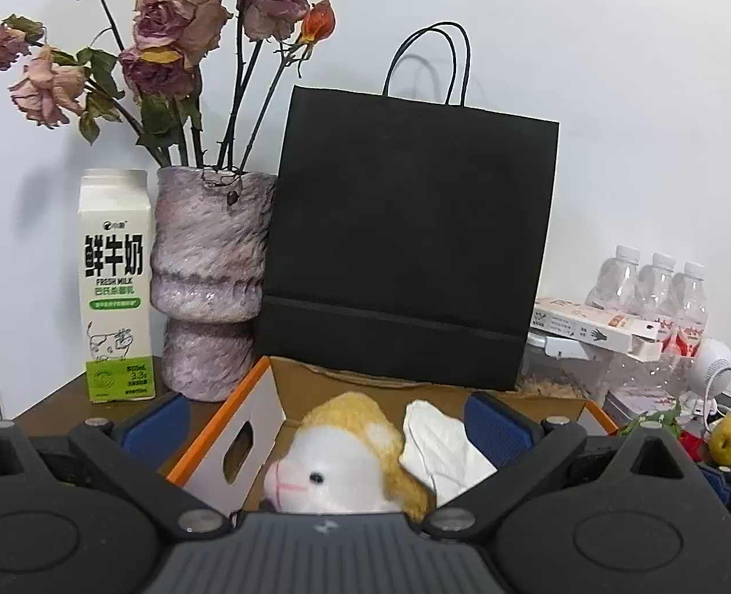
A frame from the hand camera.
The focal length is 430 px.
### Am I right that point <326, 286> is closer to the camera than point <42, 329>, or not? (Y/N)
Y

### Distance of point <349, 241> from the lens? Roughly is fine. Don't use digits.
thirty-eight centimetres

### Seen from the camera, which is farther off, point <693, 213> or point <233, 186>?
point <693, 213>

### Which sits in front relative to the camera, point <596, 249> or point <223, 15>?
point <223, 15>

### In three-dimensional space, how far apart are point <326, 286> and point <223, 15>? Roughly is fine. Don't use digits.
twenty-six centimetres

